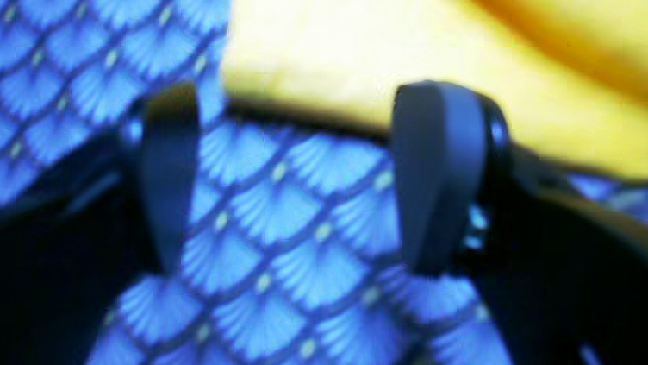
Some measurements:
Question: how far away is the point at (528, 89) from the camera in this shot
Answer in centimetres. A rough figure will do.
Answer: ~16 cm

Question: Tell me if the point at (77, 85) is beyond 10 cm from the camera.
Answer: yes

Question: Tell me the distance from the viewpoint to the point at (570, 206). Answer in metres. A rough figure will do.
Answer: ~0.07 m

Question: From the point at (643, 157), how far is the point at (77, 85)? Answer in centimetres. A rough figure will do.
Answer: ~21 cm

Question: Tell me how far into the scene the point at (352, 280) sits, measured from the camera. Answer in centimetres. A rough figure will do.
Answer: ~16 cm

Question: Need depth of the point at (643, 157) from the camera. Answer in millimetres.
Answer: ~156 mm

